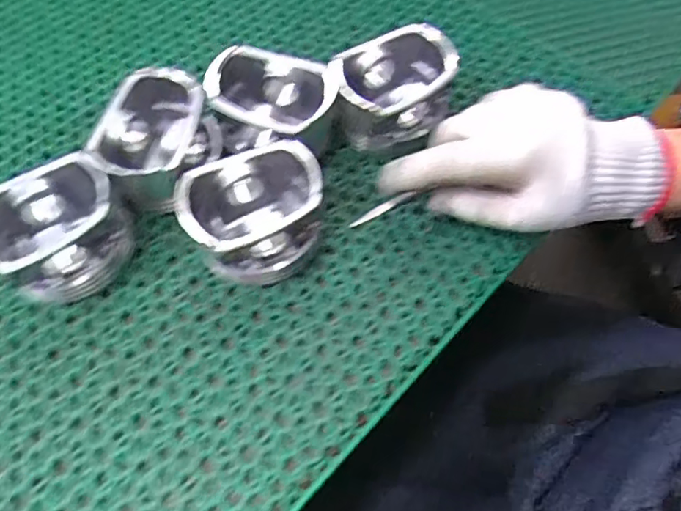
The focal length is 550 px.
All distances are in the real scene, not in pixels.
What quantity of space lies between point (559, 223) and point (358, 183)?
0.126m

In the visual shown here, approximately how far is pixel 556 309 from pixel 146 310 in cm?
39.1

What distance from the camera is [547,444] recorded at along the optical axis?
0.442 m

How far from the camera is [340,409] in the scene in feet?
0.972

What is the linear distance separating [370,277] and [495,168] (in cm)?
9.5

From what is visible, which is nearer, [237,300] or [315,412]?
[315,412]

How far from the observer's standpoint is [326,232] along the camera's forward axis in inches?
13.71

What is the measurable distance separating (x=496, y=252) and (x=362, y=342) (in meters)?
0.101

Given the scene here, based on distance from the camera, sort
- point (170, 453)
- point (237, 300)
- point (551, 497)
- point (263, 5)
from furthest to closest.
1. point (263, 5)
2. point (551, 497)
3. point (237, 300)
4. point (170, 453)

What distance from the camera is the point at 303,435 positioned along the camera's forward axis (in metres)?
0.289

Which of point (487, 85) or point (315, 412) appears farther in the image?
point (487, 85)

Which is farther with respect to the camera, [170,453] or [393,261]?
[393,261]

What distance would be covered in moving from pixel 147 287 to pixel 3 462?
114 millimetres

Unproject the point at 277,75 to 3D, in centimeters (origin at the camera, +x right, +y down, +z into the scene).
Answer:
(-4.0, -11.5, 35.0)

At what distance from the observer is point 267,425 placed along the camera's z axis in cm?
29.1

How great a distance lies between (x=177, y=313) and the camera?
0.320 m

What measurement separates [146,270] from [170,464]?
0.114 m

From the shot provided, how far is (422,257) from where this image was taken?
34.0 centimetres

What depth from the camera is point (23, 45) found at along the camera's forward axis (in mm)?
418

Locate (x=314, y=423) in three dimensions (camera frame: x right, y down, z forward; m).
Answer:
(-0.014, 0.088, 0.292)

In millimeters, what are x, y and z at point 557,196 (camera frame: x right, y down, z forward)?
(120, -33, 310)

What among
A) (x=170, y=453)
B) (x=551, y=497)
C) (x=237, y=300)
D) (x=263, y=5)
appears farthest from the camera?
(x=263, y=5)

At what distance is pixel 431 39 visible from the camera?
35.7 centimetres
